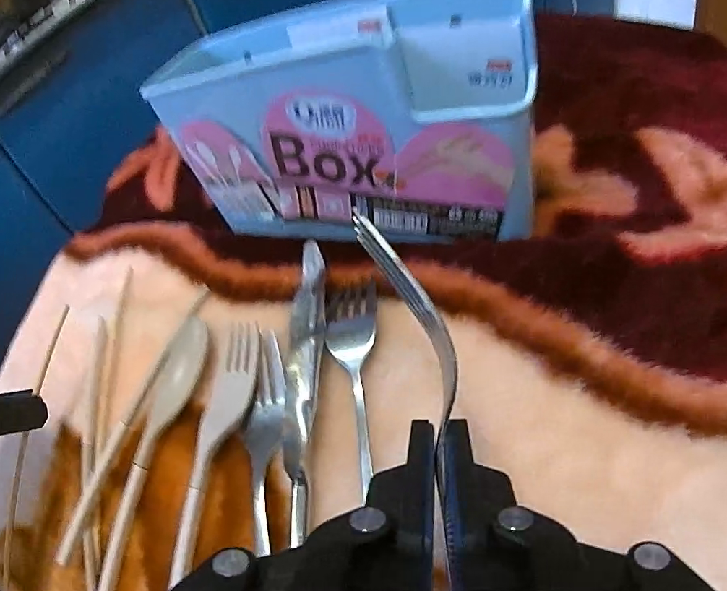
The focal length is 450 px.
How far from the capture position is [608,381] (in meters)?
0.145

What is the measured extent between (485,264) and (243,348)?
0.389 feet

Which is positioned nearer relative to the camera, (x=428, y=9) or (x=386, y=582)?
(x=386, y=582)

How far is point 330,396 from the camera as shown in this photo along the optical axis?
0.179m

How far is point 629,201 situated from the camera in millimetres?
204

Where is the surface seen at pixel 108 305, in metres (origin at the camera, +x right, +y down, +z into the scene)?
(-0.177, 0.005, 0.269)

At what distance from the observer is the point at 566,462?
0.134 meters

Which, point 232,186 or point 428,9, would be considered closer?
point 428,9

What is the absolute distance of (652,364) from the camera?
0.142m

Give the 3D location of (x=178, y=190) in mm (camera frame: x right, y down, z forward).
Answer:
(-153, -86, 334)

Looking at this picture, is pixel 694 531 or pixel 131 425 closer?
pixel 694 531

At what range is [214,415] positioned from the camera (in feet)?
0.606

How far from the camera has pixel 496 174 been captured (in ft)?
0.574

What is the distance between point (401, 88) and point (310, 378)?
4.78 inches

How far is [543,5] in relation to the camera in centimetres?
93.8

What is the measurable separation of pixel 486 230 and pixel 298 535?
15.6 centimetres

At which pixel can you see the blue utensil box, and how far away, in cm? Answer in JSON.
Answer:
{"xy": [359, 128], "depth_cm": 17.2}

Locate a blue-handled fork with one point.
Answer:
[424,316]

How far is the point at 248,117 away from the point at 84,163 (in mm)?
625
